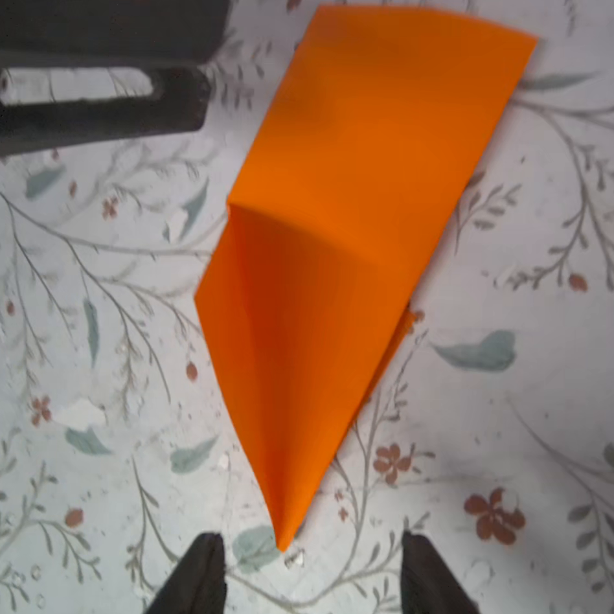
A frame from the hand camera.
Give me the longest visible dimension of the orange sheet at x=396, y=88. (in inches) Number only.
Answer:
7.3
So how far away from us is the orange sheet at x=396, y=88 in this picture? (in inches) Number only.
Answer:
7.1
